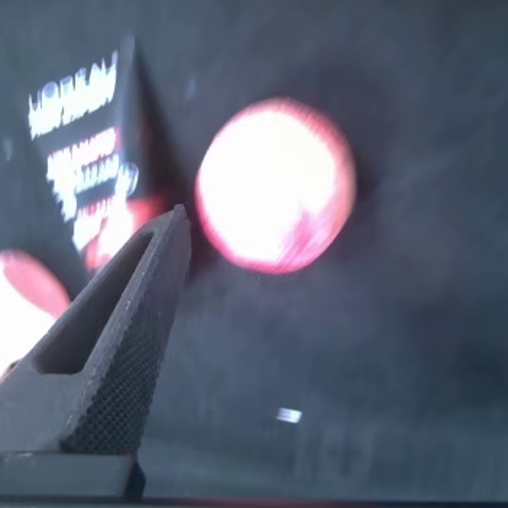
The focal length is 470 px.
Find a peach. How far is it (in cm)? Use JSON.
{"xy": [277, 185], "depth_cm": 18.4}
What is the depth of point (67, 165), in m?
0.23
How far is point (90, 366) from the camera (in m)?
0.08
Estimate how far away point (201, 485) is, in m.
0.34
